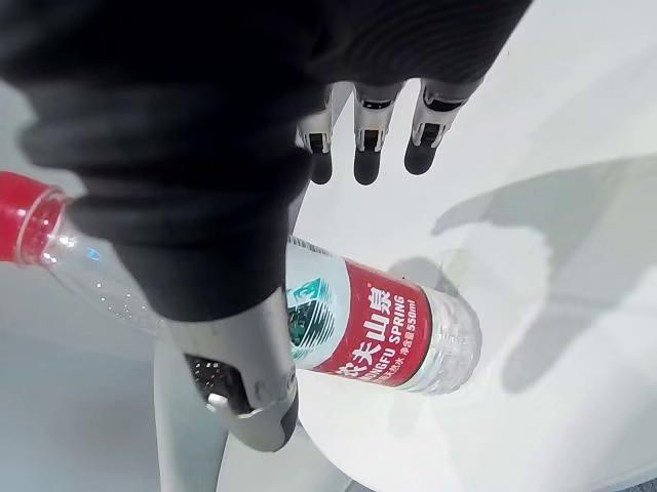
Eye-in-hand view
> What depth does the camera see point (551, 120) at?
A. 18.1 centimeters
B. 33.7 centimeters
A.
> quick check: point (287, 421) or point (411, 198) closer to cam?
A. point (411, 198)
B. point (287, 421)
B.
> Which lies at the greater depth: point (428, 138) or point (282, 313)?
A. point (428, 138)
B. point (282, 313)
A.
